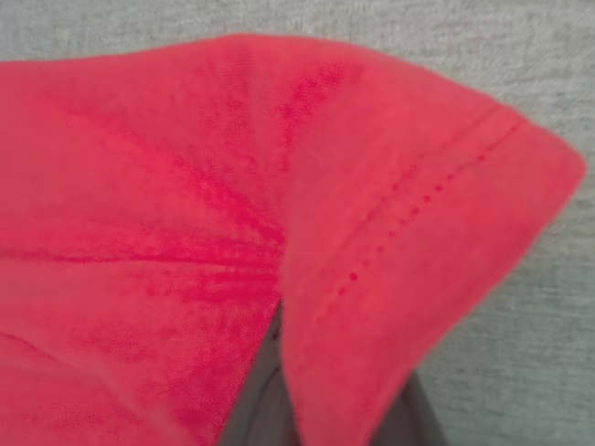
How far is pixel (x=222, y=236) from me, looking through this camera?
[A] 11.6 cm
[B] 5.8 cm
=> [A]
How far does pixel (x=585, y=285) lie from the point of view of this shot?
[A] 14.8 cm
[B] 8.4 cm
[C] 45.8 cm
[D] 26.0 cm
=> [B]
Say the depth of pixel (x=589, y=406).
[A] 5.6 cm
[B] 3.7 cm
[C] 2.5 cm
[D] 8.4 cm
=> [D]
Find the depth of pixel (x=255, y=148).
[A] 10.8 cm
[B] 20.5 cm
=> [A]
